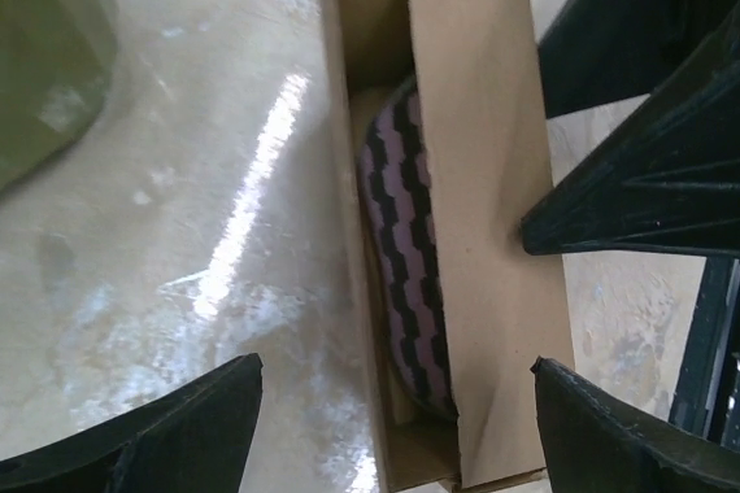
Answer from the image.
The box seen at x=457, y=27 — depth? Roughly is fine.
Depth: 0.17 m.
Is the box seen at x=457, y=27 positioned to the left or right of the gripper in this frame?
Hmm, right.
